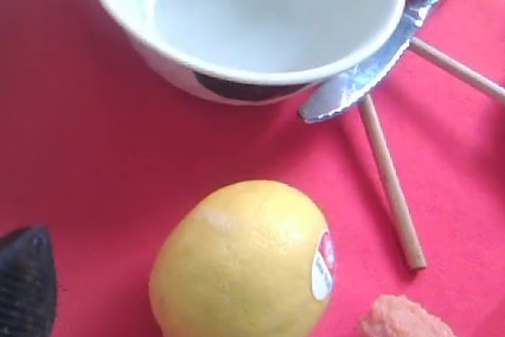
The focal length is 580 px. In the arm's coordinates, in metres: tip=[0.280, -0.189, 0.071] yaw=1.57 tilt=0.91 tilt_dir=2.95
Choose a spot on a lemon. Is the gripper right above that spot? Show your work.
Lemon: at (241, 280)
Where the gripper would land: (253, 319)
Error right in the picture: about -0.004 m
Error up in the picture: about 0.009 m
Picture right, in the arm's axes = (cos(yaw), sin(yaw)) = (cos(1.57), sin(1.57)) = (0.001, 1.000)
Picture up, in the arm's axes = (-sin(yaw), cos(yaw)) = (-1.000, 0.001)
Move = error right * picture right + error up * picture up = -0.004 * (0.001, 1.000) + 0.009 * (-1.000, 0.001) = (-0.009, -0.004) m
Goal = tip + move = (0.280, -0.189) + (-0.009, -0.004) = (0.271, -0.193) m
Distance to move = sqrt((-0.009)^2 + (-0.004)^2) = 0.010 m
Lined up (within 0.02 m)? 0.010 < 0.02, so yes
